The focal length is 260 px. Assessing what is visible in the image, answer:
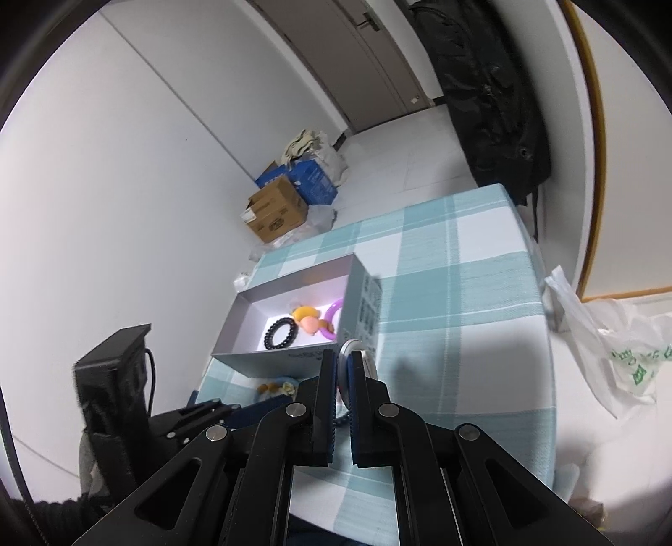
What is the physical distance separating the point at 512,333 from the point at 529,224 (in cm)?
62.8

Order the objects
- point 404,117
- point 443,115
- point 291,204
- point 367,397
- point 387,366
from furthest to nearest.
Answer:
point 404,117, point 443,115, point 291,204, point 387,366, point 367,397

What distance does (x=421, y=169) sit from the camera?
4.048 ft

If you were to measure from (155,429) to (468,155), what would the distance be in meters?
0.59

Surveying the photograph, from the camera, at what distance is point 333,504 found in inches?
6.13

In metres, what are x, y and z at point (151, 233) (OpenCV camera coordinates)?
(-0.802, -0.241, 0.848)

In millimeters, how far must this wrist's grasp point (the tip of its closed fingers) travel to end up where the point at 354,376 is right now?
32

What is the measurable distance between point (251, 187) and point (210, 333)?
83.3 cm

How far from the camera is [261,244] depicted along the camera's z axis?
1.31 meters

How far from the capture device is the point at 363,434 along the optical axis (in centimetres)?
6.8

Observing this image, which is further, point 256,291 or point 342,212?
point 342,212

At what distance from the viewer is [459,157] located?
44.14 inches

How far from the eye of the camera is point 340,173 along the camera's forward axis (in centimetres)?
161.8

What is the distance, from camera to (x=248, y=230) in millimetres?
1298

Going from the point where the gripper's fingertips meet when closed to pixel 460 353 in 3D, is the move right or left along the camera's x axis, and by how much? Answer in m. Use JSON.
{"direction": "right", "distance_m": 0.093}

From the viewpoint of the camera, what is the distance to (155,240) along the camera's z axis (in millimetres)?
864

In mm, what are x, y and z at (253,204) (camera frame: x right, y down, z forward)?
(-426, -414, 1138)

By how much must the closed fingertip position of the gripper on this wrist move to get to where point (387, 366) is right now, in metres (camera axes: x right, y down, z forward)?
(0.038, 0.030, 0.089)

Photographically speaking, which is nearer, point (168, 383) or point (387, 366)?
point (387, 366)

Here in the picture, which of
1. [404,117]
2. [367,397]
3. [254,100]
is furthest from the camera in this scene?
[404,117]

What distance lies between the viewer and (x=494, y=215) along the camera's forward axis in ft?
0.81

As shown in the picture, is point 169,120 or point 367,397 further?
point 169,120

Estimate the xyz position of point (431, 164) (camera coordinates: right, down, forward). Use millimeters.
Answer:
(480, -687, 1218)

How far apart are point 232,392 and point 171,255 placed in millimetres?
906

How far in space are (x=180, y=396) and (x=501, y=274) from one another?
1178mm

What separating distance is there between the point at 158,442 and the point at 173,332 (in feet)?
3.25

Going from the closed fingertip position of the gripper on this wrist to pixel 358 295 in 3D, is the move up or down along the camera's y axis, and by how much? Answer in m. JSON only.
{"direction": "up", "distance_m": 0.032}
